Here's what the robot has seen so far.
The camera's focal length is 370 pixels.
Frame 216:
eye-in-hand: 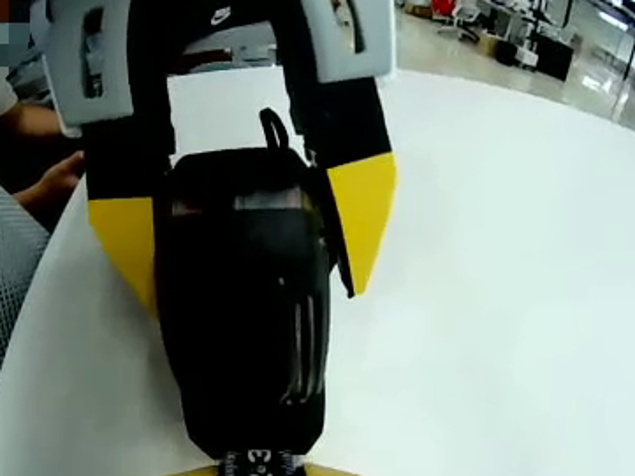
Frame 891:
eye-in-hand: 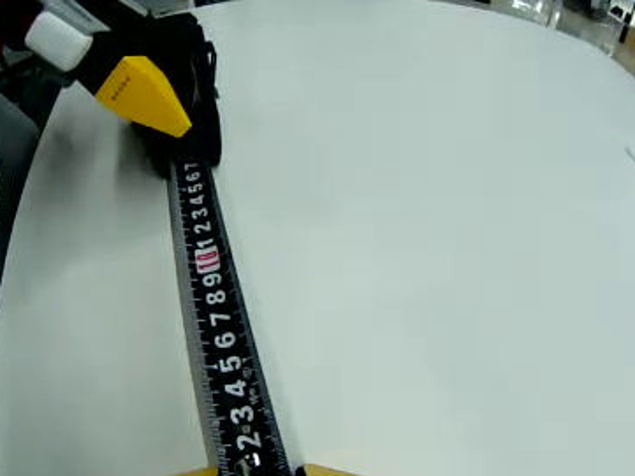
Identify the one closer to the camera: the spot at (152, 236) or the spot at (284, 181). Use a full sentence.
Of the two, the spot at (152, 236) and the spot at (284, 181), the one nearest the camera is the spot at (152, 236).
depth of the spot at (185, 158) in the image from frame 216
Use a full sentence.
Relative to the camera, the spot at (185, 158) in the image from frame 216 sits at a depth of 0.100 m.
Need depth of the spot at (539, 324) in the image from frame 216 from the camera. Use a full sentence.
The z-distance from the camera to the spot at (539, 324) in the image from frame 216 is 0.168 m.
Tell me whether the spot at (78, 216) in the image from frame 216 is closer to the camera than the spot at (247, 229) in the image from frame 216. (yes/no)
no
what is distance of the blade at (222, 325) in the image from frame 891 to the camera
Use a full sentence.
The z-distance from the camera to the blade at (222, 325) in the image from frame 891 is 0.133 m.
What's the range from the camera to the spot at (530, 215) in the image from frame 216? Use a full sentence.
Along the camera's viewing axis, the spot at (530, 215) in the image from frame 216 is 0.236 m out.
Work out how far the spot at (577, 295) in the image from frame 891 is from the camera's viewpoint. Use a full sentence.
The camera is separated from the spot at (577, 295) in the image from frame 891 by 0.177 m.
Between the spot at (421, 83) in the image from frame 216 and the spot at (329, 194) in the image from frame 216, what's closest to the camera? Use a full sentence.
Looking at the spot at (421, 83) in the image from frame 216 and the spot at (329, 194) in the image from frame 216, the camera sits closer to the spot at (329, 194) in the image from frame 216.
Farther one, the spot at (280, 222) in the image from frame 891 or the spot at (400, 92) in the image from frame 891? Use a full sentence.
Comparing the spot at (280, 222) in the image from frame 891 with the spot at (400, 92) in the image from frame 891, the object at greater depth is the spot at (400, 92) in the image from frame 891.
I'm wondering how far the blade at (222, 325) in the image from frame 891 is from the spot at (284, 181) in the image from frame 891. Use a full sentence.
Taking depth into account, the spot at (284, 181) in the image from frame 891 and the blade at (222, 325) in the image from frame 891 are 0.102 m apart.
